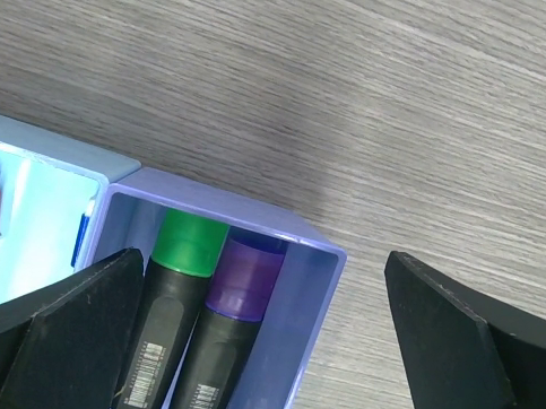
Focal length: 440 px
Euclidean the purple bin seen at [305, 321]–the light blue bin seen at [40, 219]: 12.6 centimeters.
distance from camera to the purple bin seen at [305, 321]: 14.4 centimeters.
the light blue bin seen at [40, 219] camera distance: 19.1 centimeters.
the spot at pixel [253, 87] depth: 19.5 centimeters.
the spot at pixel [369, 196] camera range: 20.8 centimeters.
